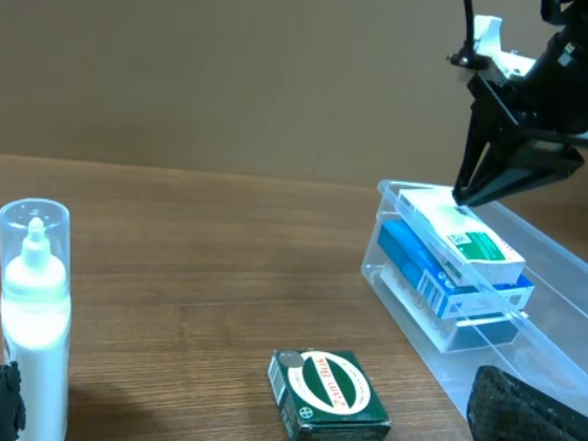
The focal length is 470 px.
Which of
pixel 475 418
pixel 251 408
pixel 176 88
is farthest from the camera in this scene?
pixel 176 88

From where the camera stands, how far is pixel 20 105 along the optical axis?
511mm

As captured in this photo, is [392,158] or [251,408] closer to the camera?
[251,408]

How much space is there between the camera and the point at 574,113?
0.32 metres

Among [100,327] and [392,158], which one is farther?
[392,158]

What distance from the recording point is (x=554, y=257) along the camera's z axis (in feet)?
1.40

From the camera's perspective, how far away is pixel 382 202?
0.46 m

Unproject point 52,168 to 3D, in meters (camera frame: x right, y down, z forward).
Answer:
(-0.291, -0.063, 0.533)

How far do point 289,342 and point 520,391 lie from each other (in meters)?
0.30

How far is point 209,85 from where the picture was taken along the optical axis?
0.57 meters

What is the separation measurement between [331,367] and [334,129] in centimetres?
40.2

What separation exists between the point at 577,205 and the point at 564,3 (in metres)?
0.66

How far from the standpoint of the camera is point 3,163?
51.1 centimetres

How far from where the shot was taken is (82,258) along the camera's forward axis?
0.40m

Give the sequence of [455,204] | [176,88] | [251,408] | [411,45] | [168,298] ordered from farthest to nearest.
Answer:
[411,45]
[176,88]
[455,204]
[168,298]
[251,408]

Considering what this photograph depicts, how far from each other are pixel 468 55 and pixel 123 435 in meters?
0.37

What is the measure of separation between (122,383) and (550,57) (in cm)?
35.4

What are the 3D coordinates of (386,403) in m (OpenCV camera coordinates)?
(0.067, 0.133, 0.345)

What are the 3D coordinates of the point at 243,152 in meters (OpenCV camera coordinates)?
(-0.069, -0.092, 0.630)

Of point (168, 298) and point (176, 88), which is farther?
point (176, 88)

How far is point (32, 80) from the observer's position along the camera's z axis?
0.50 m

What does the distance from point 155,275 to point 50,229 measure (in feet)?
0.73

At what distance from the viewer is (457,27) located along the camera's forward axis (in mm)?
626
